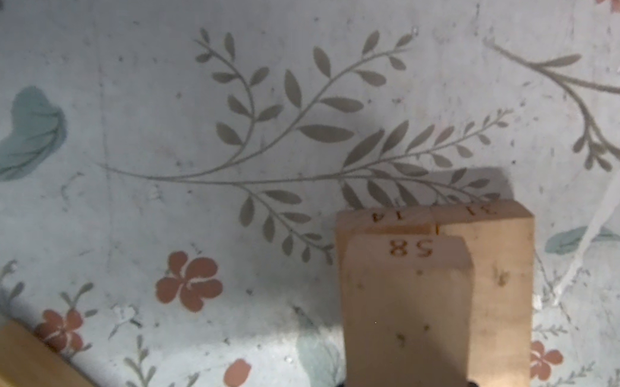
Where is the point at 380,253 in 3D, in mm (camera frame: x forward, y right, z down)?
(77, 14, 11)

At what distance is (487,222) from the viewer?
90mm

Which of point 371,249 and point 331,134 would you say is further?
point 331,134

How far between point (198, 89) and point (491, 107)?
0.07 metres

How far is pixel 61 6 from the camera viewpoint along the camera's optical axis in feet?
0.34

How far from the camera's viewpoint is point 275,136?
0.11m

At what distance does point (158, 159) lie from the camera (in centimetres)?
11.2

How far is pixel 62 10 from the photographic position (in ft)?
0.35

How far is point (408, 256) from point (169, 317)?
0.08 meters

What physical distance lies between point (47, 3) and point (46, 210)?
0.05 m

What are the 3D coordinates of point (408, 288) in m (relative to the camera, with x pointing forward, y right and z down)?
(0.072, 0.018, 0.016)

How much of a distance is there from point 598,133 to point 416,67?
0.05 m

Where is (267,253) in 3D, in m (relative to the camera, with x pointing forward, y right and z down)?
(0.115, -0.010, 0.015)

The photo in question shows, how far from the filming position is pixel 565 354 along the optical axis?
11.2 cm

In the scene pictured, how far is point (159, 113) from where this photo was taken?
10.9cm

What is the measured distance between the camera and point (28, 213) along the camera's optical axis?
12.0cm

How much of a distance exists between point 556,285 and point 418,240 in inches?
2.36

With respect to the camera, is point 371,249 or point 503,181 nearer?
point 371,249

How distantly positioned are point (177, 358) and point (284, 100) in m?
0.07

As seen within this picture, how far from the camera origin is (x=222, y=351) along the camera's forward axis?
0.407 feet
